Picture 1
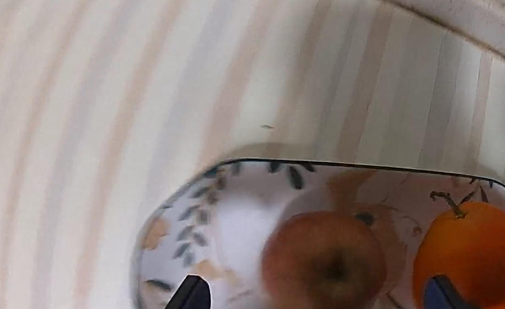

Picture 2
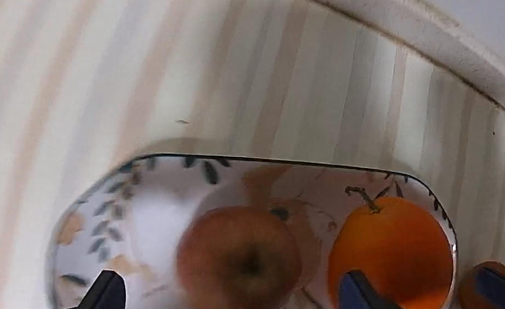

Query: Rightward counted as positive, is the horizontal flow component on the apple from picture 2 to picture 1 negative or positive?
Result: Positive.
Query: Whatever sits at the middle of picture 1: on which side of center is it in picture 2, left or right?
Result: Left.
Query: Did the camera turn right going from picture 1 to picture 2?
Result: Yes.
